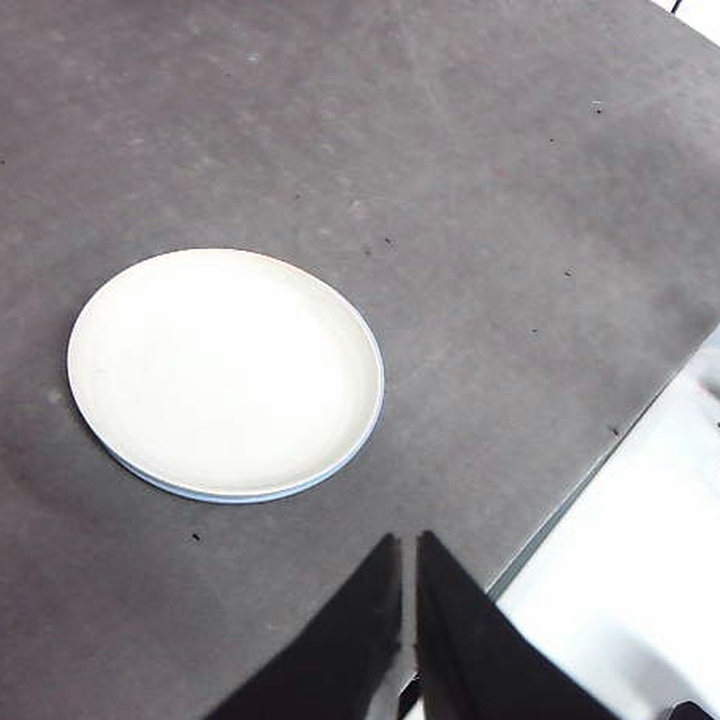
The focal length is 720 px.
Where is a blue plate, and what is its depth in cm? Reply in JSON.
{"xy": [351, 448], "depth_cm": 49.0}
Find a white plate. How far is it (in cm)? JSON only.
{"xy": [221, 370], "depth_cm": 51.4}
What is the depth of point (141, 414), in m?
0.48
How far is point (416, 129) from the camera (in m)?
0.71
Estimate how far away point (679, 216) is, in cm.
73.5
